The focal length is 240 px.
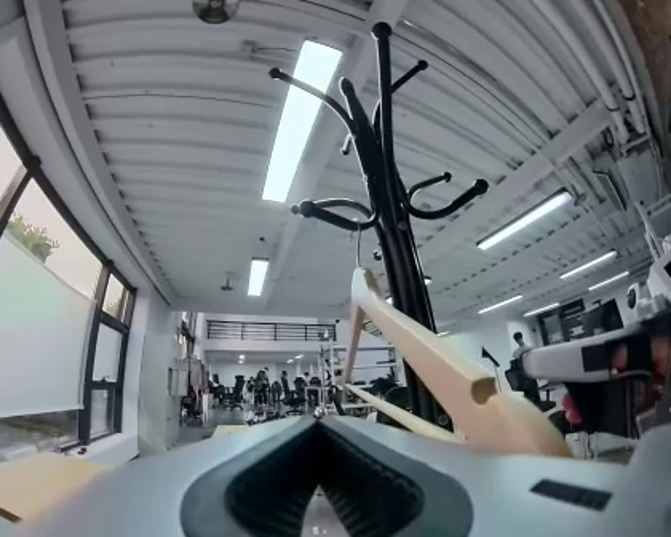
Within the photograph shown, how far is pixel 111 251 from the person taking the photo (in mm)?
2249

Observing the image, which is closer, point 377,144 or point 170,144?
point 377,144

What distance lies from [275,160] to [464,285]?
4345 millimetres

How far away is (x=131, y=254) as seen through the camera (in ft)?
8.322

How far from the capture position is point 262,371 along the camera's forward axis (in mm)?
4624

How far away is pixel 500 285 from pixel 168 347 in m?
6.347

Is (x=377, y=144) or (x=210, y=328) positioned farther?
(x=210, y=328)

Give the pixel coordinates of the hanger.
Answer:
[448, 360]

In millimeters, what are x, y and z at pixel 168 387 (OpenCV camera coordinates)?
(-2536, 1752, 2884)

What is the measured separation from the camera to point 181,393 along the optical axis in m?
3.148

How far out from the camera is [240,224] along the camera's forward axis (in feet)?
8.892

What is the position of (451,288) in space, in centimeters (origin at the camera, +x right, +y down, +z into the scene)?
(237.7, 36.6, 472.4)

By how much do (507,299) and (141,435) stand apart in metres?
7.144

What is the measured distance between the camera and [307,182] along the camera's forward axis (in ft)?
6.832

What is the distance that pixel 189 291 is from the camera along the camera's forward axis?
4.282m

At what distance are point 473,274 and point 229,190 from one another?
4.360 m

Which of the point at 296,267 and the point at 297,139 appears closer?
the point at 297,139

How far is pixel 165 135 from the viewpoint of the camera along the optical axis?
5.066 ft
